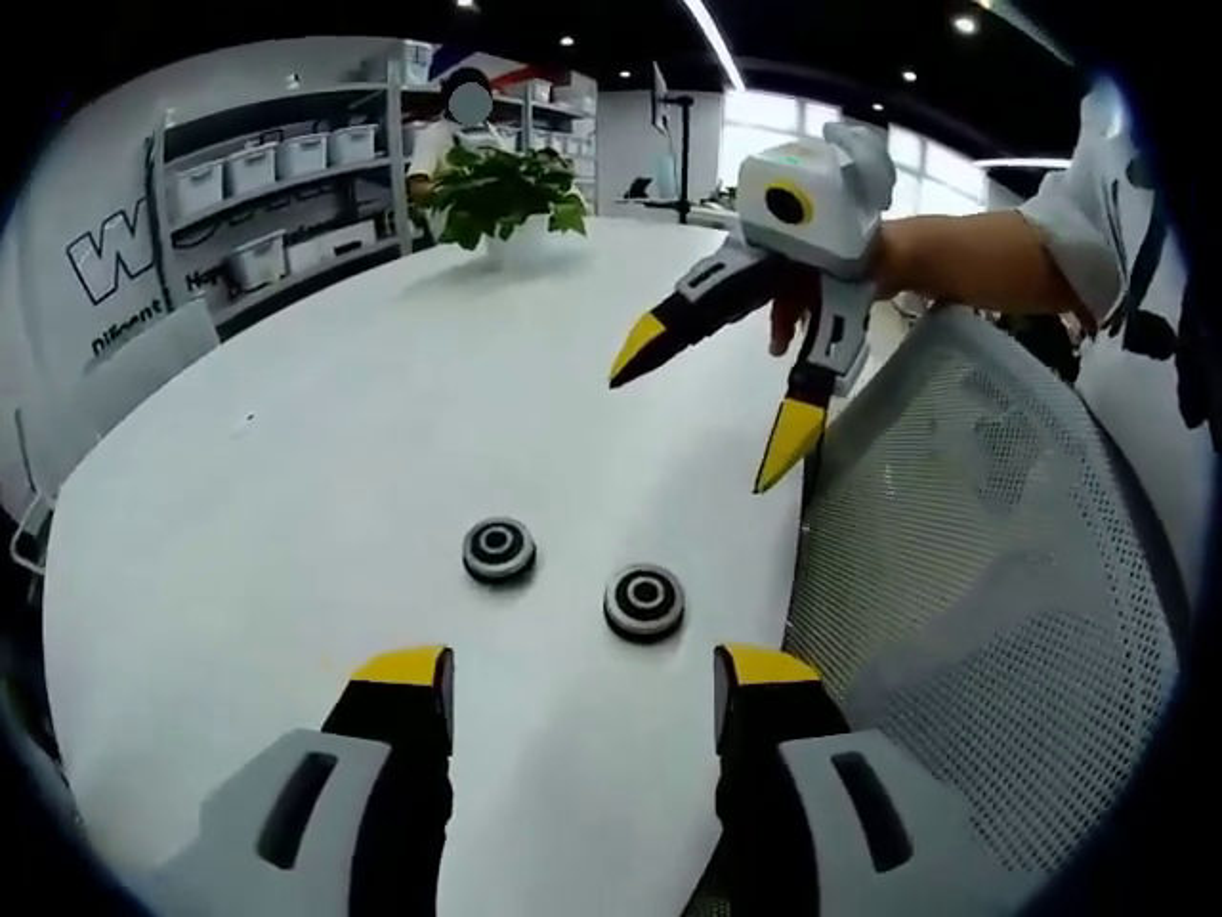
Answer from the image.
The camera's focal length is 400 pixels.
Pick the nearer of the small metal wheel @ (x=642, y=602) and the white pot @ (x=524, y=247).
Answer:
the small metal wheel
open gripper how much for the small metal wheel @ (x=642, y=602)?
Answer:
41 mm
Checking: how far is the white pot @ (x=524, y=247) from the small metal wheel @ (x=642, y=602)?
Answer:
813 mm
